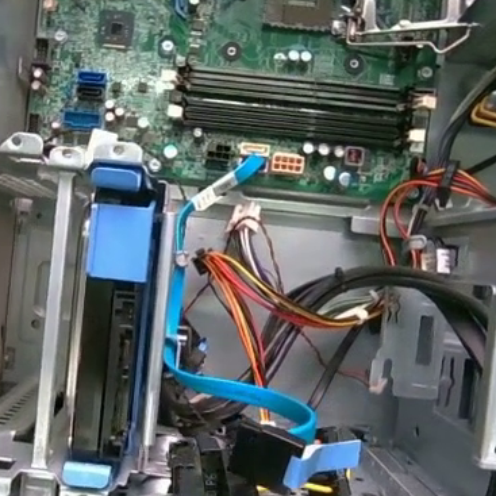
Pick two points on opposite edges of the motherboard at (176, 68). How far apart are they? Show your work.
Physical size ≈ 24.8 cm
Edges: (31, 68), (435, 68)
Size in pixels = 435 - 31 = 404 px
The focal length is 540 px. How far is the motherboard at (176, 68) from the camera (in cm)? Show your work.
Depth = focal length × physical size / size in pixels = 540 × 24.8 / 404 = 33.1 cm
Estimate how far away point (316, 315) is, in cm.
27.2
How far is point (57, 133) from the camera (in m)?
0.33
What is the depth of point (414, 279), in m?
0.26
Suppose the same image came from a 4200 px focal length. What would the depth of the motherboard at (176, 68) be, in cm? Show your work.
Depth = focal length × physical size / size in pixels = 4200 × 24.8 / 404 = 257.8 cm
